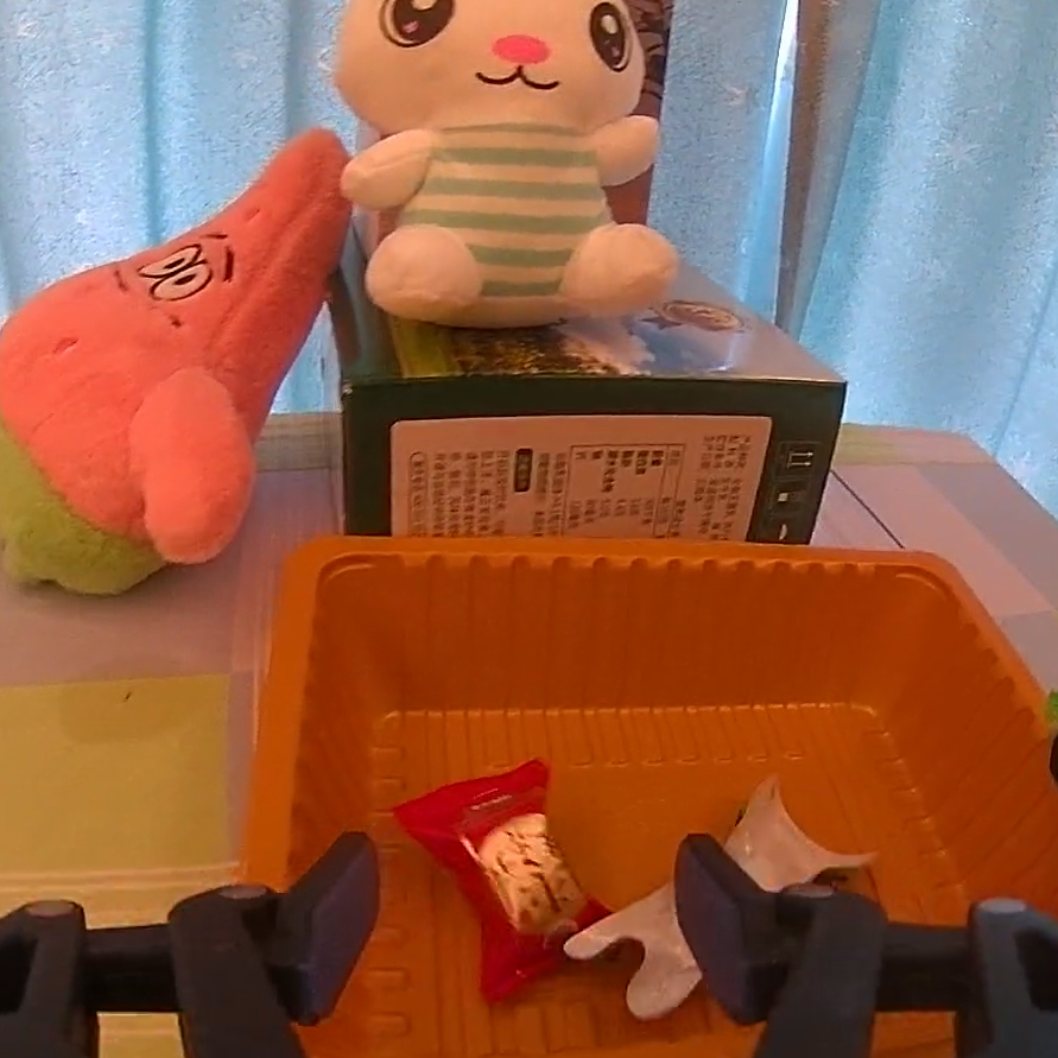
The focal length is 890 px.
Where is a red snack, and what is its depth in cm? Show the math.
Location: (485, 827)
Endpoints: (465, 780), (556, 965)
Size in the image = √((556 - 465)² + (965 - 780)²) = 206 px
Actual size ≈ 6.3 cm
Distance = focal length × actual size / size in the image = 890 × 6.3 / 206 = 27.2 cm
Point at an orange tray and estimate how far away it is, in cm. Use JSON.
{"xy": [663, 682], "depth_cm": 35.3}
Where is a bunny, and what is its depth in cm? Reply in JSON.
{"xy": [498, 65], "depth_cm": 26.4}
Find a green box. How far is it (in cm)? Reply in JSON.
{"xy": [689, 419], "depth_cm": 32.9}
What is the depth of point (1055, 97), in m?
0.48
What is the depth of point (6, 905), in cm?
25.4
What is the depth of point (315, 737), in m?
0.26
